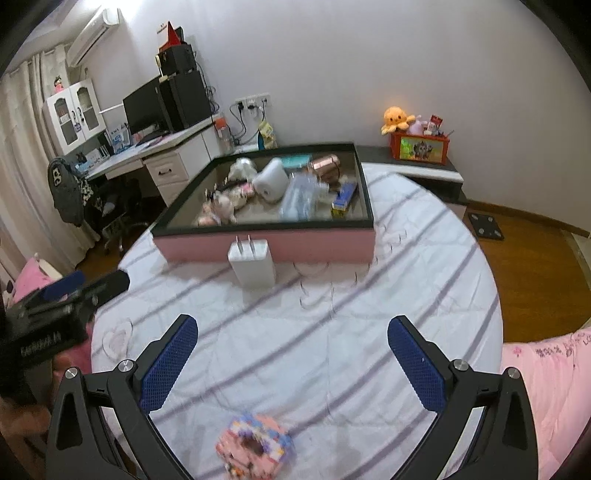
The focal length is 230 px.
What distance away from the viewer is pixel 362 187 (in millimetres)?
264

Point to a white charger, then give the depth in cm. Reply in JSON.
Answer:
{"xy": [253, 264], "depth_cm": 22.0}

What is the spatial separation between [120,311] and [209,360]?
0.168 m

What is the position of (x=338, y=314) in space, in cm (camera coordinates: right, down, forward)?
(4.4, 5.7, 20.4)

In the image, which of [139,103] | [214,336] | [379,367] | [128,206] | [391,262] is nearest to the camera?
[379,367]

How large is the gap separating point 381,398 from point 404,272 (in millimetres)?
133

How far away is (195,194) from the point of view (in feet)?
1.199

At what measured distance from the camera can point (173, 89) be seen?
0.931 meters

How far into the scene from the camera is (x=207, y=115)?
48.61 inches

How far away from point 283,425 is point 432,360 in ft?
0.435

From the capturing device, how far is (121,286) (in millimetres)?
125

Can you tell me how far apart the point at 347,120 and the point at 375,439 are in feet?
4.767

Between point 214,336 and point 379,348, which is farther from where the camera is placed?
point 214,336

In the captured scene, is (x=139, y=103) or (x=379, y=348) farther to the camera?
(x=139, y=103)

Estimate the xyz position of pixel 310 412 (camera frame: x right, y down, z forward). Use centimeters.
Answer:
(1.5, 12.4, 14.4)

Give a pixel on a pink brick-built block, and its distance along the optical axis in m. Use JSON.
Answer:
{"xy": [255, 447], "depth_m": 0.116}

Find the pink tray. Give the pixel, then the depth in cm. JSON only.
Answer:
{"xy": [326, 246], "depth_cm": 23.5}

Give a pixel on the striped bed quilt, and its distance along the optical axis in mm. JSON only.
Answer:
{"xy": [369, 332], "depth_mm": 184}

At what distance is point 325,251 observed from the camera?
240 mm

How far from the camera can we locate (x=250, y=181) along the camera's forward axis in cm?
37.3

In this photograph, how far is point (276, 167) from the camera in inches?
13.04
